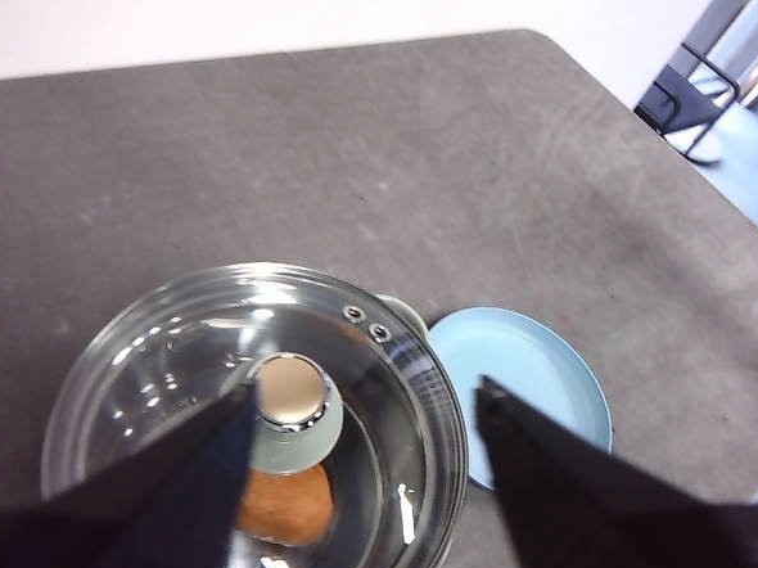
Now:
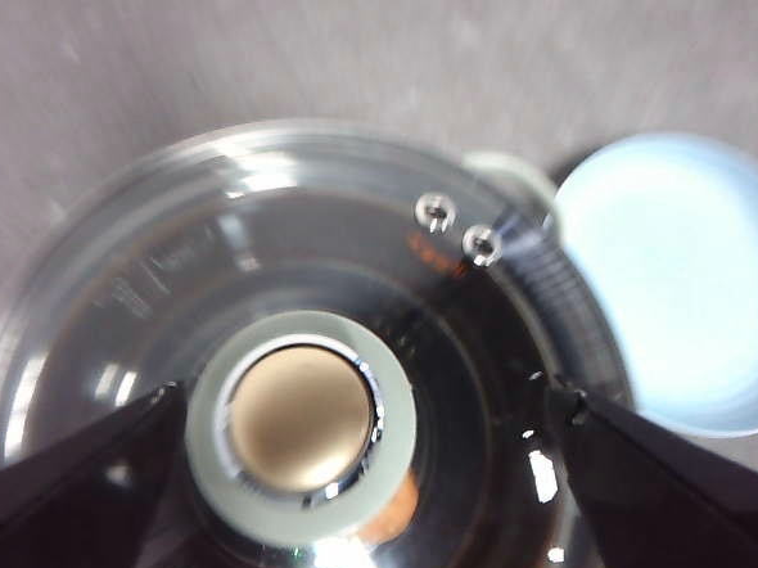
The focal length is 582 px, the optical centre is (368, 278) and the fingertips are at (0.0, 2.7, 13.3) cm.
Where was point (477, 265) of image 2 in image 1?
[377, 341]
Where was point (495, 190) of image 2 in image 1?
[389, 309]
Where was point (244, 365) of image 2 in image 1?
[260, 363]
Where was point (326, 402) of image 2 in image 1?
[301, 386]
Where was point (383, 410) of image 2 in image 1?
[328, 399]
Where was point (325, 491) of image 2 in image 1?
[294, 427]
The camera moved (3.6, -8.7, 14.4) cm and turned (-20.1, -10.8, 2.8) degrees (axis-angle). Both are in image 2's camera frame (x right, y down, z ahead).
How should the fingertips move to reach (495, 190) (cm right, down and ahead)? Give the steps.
In image 1: (389, 309)
Lens distortion: small
With the camera's turn undone = (389, 309) rotated by (20.1, 10.8, -2.8) degrees = (502, 93)
Shift in y = 93 − 190 = -97 px
Pixels from centre = 93 − 278 = -185 px
Depth = (focal length × move down − pixels from centre × move ahead) ÷ shift = (582 × (-8.7) − (-185) × 14.4) ÷ (-97) = (-5063.4 − (-2664)) ÷ (-97) = -2399.4 ÷ (-97) = 24.7 cm
Right of the camera = (x − centre x) × depth ÷ focal length = (495 − 368) × 24.7 ÷ 582 = 5.4 cm
Down from the camera = (y − centre y) × depth ÷ focal length = (190 − 278) × 24.7 ÷ 582 = -3.7 cm
From the fingertips = (right, down, depth) − fingertips = (5.4, -3.7, 24.7) − (0.0, 2.7, 13.3) = (5.4, -6.4, 11.4) cm
Between the fingers? no
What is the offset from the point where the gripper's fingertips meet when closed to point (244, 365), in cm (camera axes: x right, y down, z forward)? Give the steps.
In image 1: (260, 363)
Lens distortion: small
With the camera's turn undone = (260, 363) rotated by (20.1, 10.8, -2.8) degrees = (371, 159)
Shift in y = 159 − 365 = -206 px
Pixels from centre = 159 − 278 = -119 px
Depth = (focal length × move down − pixels from centre × move ahead) ÷ shift = (582 × (-8.7) − (-119) × 14.4) ÷ (-206) = (-5063.4 − (-1713.6)) ÷ (-206) = -3349.8 ÷ (-206) = 16.3 cm
Right of the camera = (x − centre x) × depth ÷ focal length = (244 − 368) × 16.3 ÷ 582 = -3.5 cm
Down from the camera = (y − centre y) × depth ÷ focal length = (365 − 278) × 16.3 ÷ 582 = 2.4 cm
From the fingertips = (right, down, depth) − fingertips = (-3.5, 2.4, 16.3) − (0.0, 2.7, 13.3) = (-3.5, -0.3, 3.0) cm
Between the fingers? no
